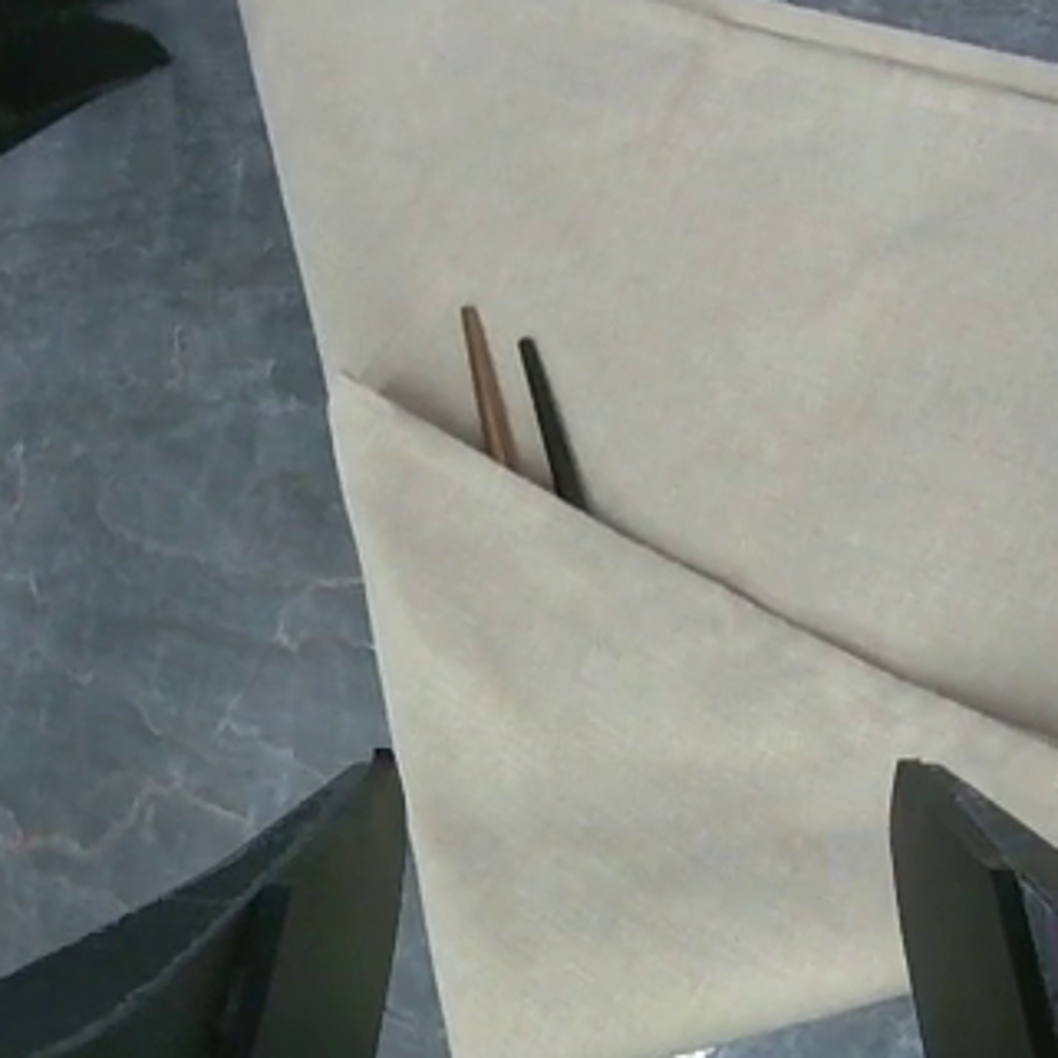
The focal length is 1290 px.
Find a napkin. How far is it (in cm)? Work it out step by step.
Pixel: (934, 321)
Opposite edges: (688, 1050), (938, 36)
Span in the image = √((938 - 688)² + (1050 - 36)²) = 1044 px
Real span ≈ 28.9 cm
Depth = focal length × real span / span in the image = 1290 × 28.9 / 1044 = 35.7 cm
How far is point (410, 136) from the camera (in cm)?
43.3
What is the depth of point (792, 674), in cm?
35.6
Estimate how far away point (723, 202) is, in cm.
38.4
